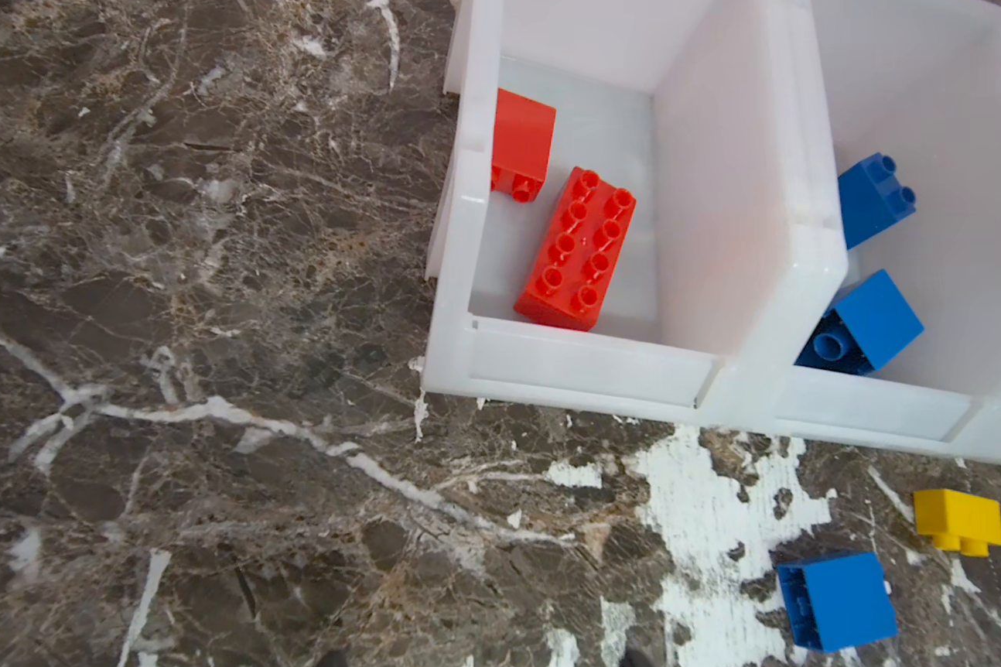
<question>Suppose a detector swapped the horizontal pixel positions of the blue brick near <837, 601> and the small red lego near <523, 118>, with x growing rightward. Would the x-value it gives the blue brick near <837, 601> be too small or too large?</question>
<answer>too small</answer>
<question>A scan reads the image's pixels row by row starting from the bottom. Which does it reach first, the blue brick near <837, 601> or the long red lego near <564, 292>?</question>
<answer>the blue brick</answer>
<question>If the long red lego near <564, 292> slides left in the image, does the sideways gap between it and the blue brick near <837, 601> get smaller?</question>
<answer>no</answer>
